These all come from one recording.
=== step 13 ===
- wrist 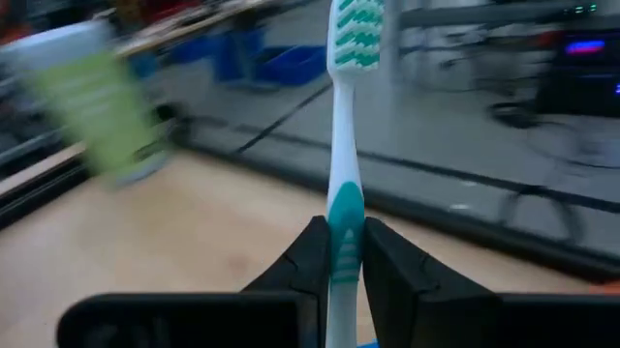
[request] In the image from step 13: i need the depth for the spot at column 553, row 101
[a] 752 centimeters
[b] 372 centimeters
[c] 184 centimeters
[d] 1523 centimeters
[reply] c
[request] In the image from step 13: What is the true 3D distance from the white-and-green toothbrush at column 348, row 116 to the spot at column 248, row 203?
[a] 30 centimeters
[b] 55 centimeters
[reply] a
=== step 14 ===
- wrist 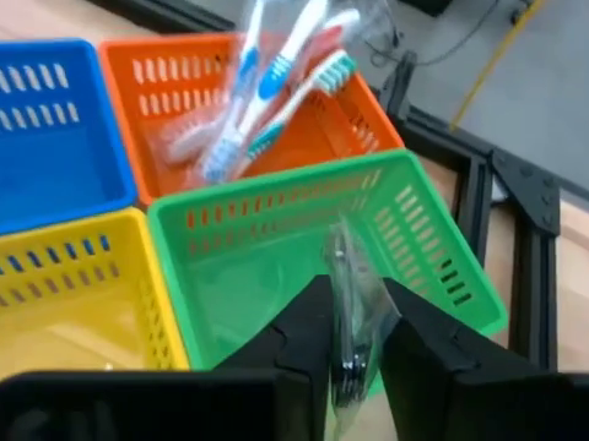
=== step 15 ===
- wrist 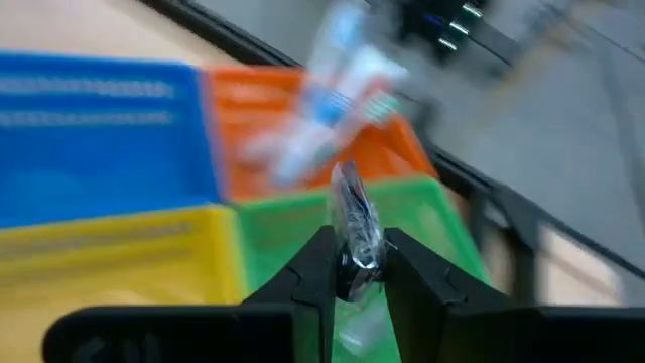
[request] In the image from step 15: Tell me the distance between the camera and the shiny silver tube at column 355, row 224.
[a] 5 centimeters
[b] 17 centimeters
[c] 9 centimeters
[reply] c
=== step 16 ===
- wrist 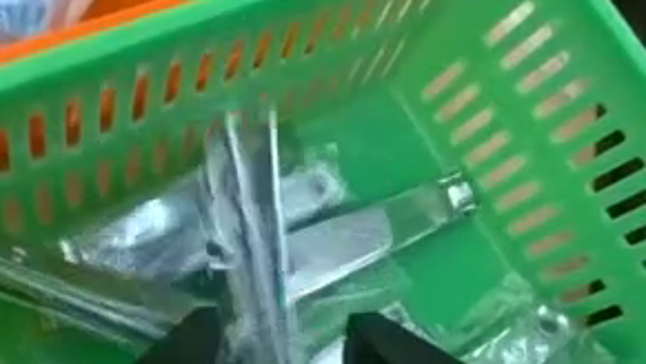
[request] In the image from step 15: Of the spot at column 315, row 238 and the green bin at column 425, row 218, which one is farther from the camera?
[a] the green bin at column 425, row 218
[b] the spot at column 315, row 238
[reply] a
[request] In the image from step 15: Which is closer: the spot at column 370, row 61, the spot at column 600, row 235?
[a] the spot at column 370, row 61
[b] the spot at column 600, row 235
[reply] a
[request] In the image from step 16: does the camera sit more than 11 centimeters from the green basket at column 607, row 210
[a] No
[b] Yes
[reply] b
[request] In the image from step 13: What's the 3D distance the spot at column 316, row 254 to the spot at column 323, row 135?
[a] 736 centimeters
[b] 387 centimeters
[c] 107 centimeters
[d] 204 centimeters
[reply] d
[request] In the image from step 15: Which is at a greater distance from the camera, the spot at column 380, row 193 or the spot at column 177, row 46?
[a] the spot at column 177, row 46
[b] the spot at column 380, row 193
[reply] a
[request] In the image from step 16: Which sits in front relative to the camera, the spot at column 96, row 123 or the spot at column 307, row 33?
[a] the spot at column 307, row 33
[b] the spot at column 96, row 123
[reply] b
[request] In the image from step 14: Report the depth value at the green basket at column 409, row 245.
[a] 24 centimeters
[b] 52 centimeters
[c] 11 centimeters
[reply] a
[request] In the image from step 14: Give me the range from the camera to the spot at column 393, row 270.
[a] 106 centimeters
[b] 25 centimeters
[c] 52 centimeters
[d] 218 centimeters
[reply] b
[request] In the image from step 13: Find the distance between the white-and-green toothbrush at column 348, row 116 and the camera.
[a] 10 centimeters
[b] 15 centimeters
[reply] a
